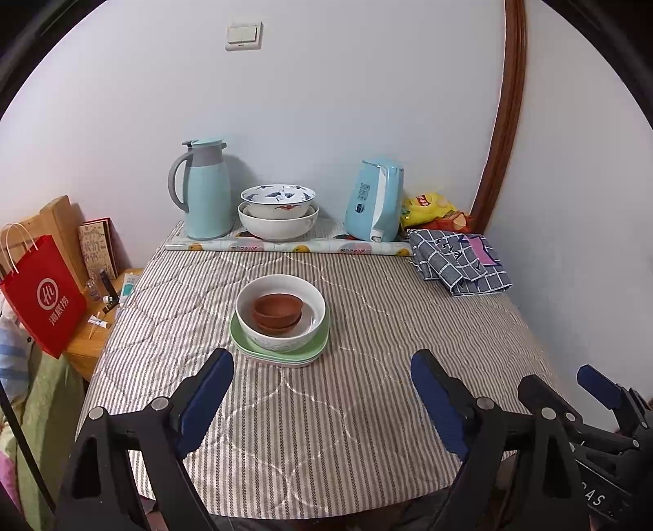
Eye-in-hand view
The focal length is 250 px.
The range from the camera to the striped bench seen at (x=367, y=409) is 12 in.
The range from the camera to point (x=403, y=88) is 20 in.
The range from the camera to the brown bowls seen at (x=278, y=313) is 14 in.
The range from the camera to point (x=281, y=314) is 14 in.
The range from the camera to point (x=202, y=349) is 14 in.
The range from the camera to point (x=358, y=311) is 18 in.
